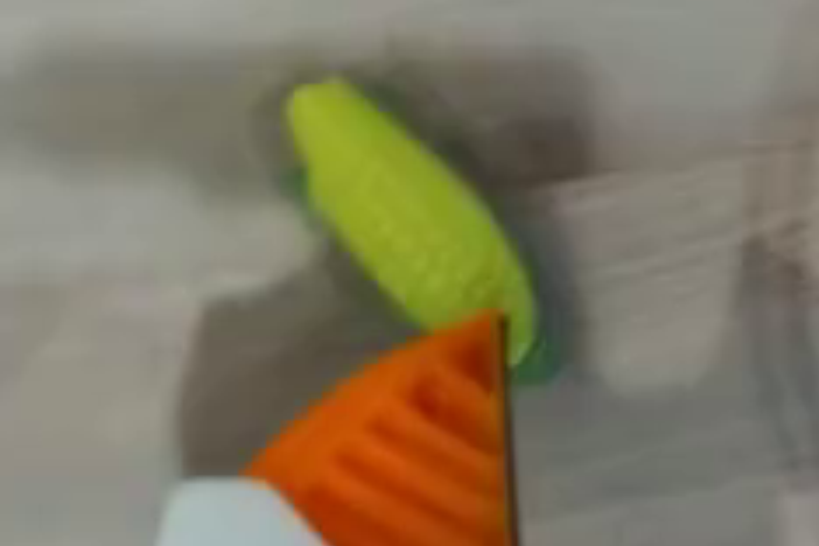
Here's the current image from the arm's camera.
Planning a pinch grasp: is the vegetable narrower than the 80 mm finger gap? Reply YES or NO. YES
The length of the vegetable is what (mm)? 90 mm
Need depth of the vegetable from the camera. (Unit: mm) 311 mm
